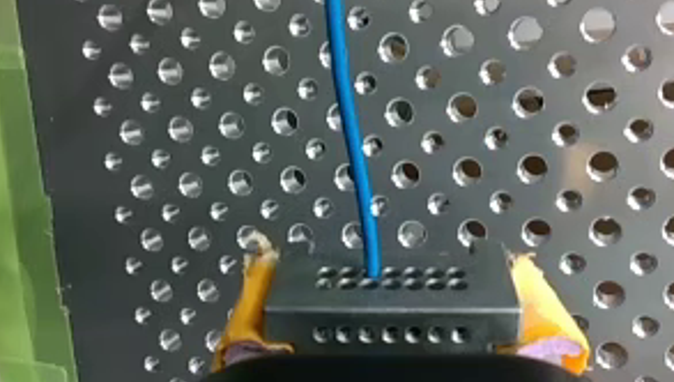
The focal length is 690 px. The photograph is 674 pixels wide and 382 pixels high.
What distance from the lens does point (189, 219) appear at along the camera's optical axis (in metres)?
0.26

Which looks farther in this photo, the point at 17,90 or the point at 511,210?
the point at 17,90

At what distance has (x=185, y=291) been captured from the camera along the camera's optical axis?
26.3 centimetres

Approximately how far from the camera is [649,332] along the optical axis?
208 millimetres

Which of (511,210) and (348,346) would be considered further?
(511,210)

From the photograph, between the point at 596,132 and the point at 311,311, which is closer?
the point at 311,311

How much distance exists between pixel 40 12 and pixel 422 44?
140 millimetres

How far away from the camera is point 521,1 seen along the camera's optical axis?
0.20 meters

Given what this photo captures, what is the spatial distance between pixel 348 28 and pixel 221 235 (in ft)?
0.29

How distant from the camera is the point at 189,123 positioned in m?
0.24

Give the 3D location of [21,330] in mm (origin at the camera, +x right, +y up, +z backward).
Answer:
(-130, -57, -296)

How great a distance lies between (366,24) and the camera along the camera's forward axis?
0.707ft

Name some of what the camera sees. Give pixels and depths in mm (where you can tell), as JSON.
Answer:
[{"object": "black connector", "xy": [396, 293], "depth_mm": 119}, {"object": "blue cable", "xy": [346, 88]}]

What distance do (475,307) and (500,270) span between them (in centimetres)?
1.3

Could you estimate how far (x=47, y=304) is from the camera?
288 millimetres

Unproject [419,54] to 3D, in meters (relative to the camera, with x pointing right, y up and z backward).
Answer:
(0.025, 0.042, -0.212)

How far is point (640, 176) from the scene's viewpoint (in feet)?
0.65

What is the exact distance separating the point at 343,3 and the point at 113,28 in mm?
85
